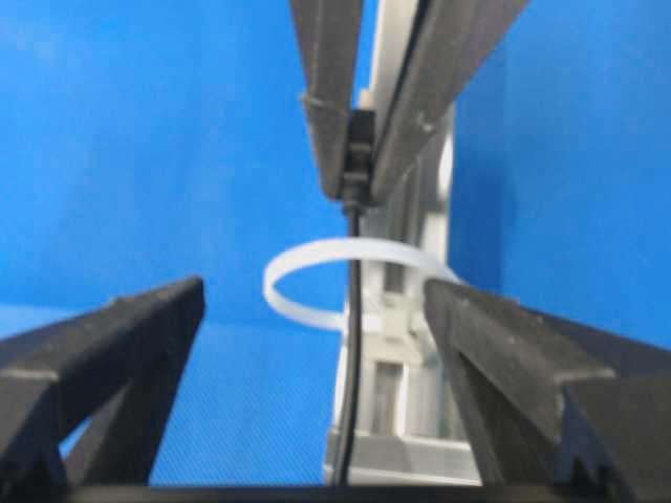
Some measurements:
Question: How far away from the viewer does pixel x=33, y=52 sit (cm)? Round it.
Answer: 28cm.

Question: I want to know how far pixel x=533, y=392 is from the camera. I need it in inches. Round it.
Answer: About 4in.

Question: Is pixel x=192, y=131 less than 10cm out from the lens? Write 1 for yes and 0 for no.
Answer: 0

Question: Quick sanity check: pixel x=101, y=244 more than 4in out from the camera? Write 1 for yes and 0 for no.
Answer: 1

